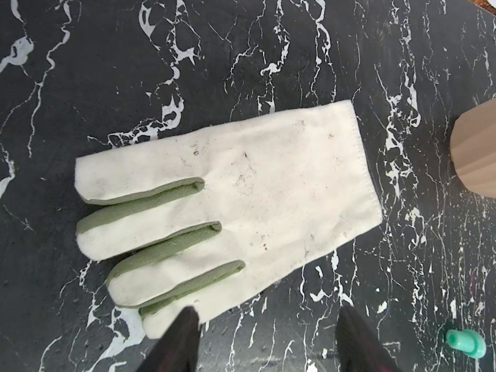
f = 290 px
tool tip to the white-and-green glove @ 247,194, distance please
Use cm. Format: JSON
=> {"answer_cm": 14.9}
